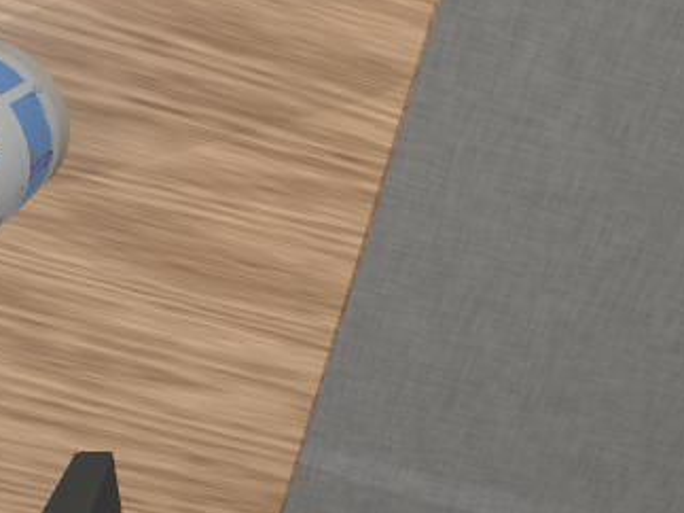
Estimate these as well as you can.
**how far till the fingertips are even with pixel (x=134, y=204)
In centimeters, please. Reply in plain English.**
Moving straight along its axis, the tool tip reaches the level of pixel (x=134, y=204) after 27.1 centimeters.

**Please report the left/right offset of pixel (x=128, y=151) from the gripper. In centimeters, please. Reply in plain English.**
The off-center distance of pixel (x=128, y=151) from the gripper centerline is 9.6 centimeters left.

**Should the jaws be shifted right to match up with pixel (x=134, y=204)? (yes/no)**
No.

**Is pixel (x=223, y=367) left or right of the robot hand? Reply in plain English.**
Relative to the end effector, pixel (x=223, y=367) falls on the left.

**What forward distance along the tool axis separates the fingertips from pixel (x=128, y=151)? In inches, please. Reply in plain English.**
Projected onto the approach axis, the distance from the fingertips to pixel (x=128, y=151) comes to 10.7 inches.

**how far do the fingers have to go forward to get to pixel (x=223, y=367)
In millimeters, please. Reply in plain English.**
Looking down the gripper's axis, the fingertips are behind pixel (x=223, y=367) by 268 millimeters.

